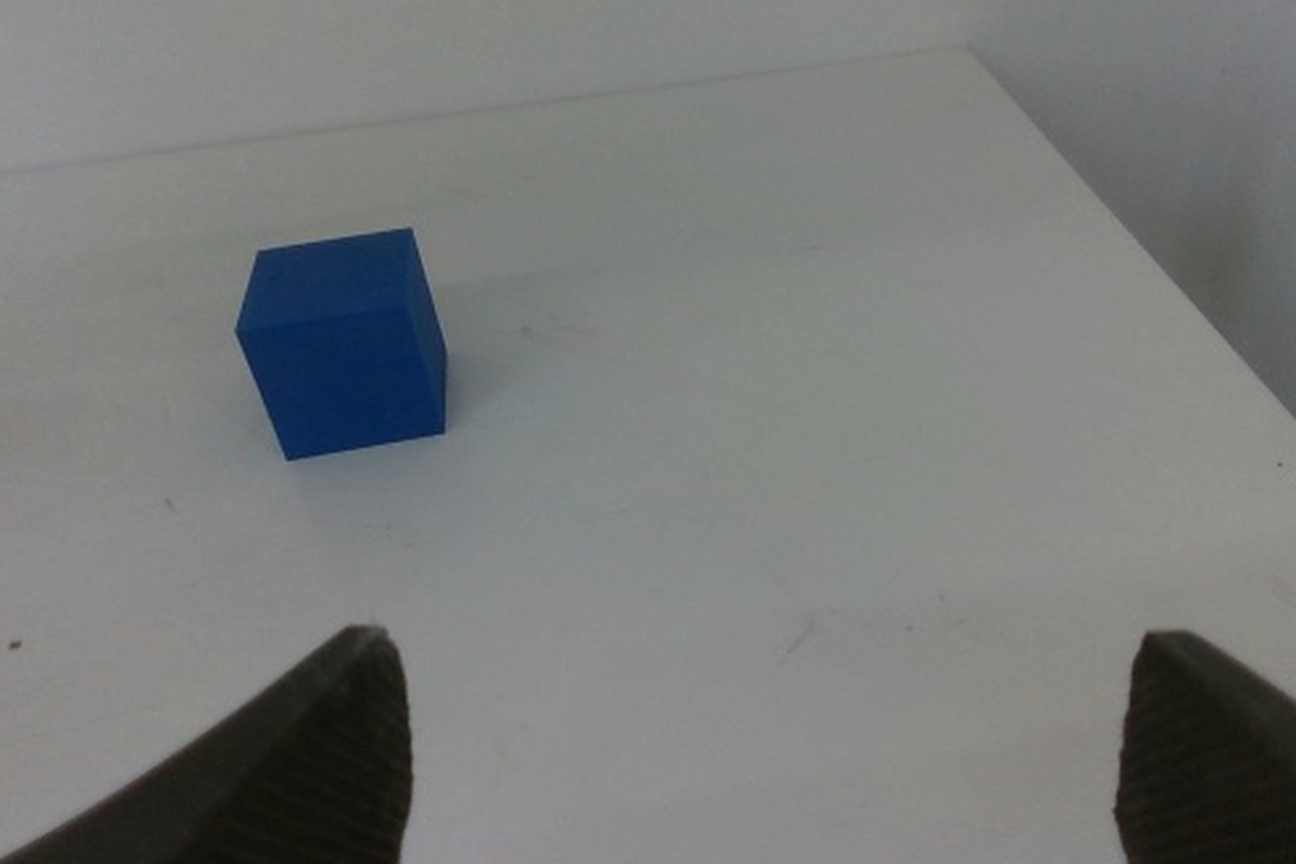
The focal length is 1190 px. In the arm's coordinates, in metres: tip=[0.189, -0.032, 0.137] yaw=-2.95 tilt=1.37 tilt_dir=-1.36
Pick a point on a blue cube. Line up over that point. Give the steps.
Blue cube: at (343, 346)
Spot straight below the gripper: below the image
Gap right in the image ~ -0.125 m
Gap up in the image ~ 0.230 m
Image right, in the arm's axes = (cos(yaw), sin(yaw)) = (cos(-2.95), sin(-2.95)) = (-0.982, -0.190)
Image up, in the arm's axes = (-sin(yaw), cos(yaw)) = (0.190, -0.982)
Move = gap right * image right + gap up * image up = -0.125 * (-0.982, -0.190) + 0.230 * (0.190, -0.982) = (0.166, -0.202) m
Goal = tip + move = (0.189, -0.032) + (0.166, -0.202) = (0.355, -0.234) m
Length of the move = sqrt(0.166**2 + (-0.202)**2) = 0.261 m
Lined up already (within 0.02 m)? 0.261 >= 0.02, so no
